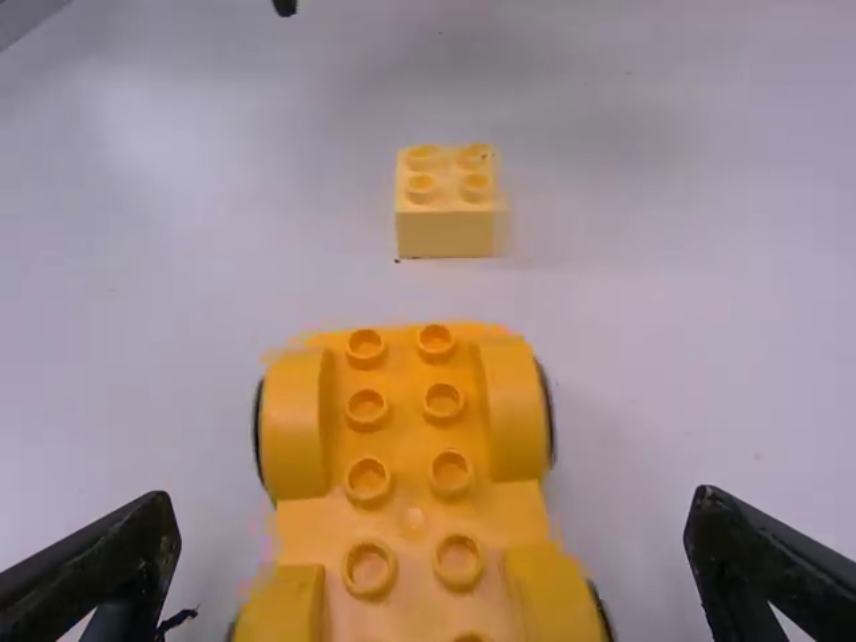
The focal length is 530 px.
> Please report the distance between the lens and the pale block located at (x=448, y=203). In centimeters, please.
15.7 centimeters.
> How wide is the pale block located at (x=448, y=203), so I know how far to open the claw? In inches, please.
1.3 inches.
